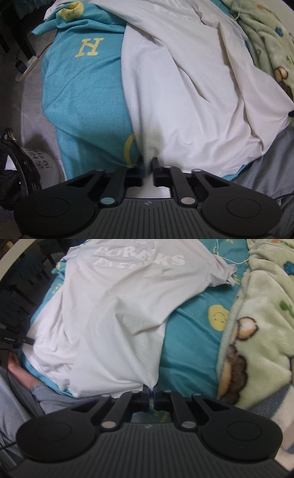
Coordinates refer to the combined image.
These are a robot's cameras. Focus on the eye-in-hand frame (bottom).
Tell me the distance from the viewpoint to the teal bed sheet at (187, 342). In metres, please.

0.282 metres

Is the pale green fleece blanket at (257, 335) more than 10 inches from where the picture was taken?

No

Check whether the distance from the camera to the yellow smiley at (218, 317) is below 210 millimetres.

No

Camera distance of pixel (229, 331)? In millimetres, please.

240 millimetres

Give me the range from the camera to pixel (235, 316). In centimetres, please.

23.5 centimetres

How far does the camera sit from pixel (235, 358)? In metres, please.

0.177 metres

